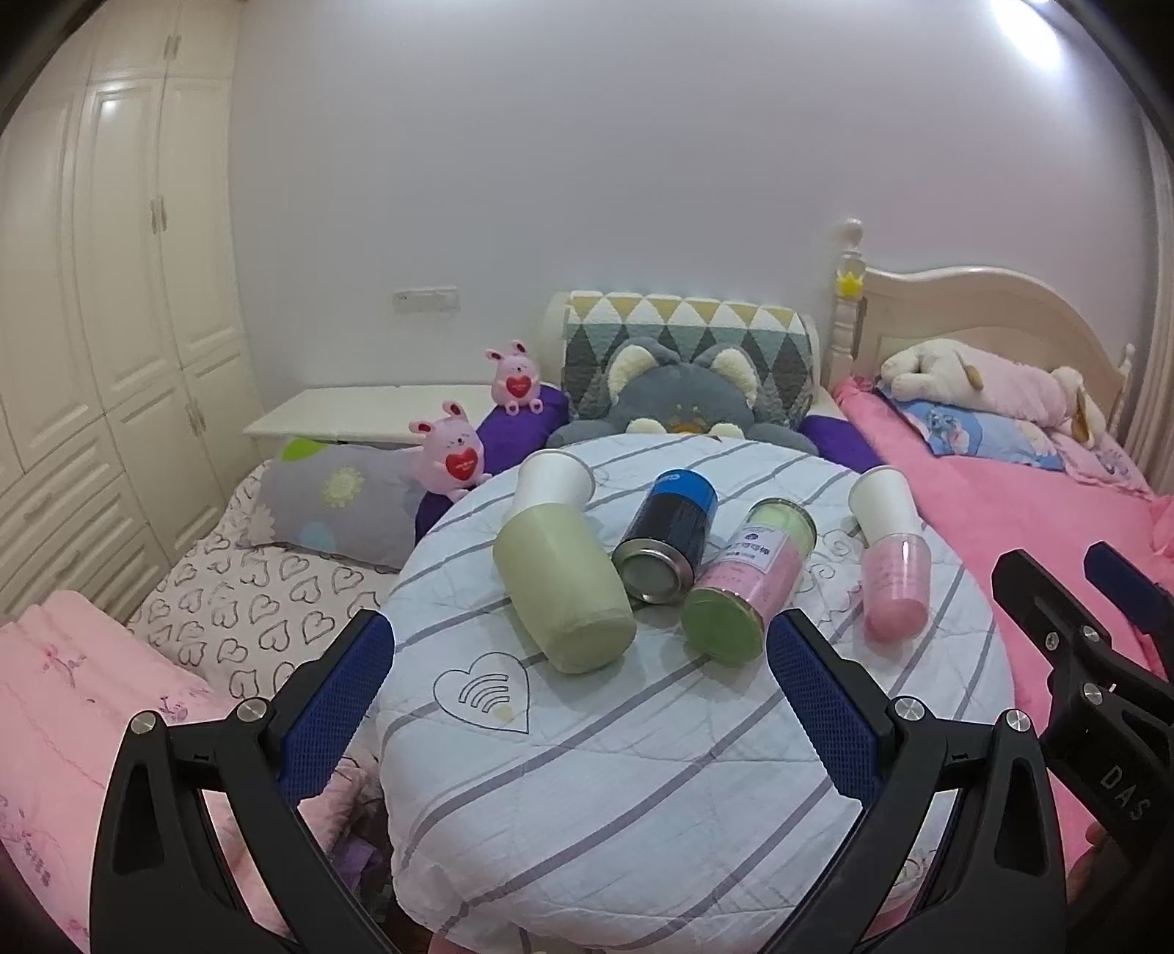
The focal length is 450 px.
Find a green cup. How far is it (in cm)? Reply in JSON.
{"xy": [562, 591], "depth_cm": 27.4}
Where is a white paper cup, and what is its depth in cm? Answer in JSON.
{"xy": [552, 478], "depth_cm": 38.4}
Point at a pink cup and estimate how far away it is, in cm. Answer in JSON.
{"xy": [892, 588], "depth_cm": 26.8}
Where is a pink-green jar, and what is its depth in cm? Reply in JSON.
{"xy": [749, 580], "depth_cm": 27.2}
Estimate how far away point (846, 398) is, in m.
1.124
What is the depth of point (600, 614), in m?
0.263
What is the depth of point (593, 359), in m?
1.127
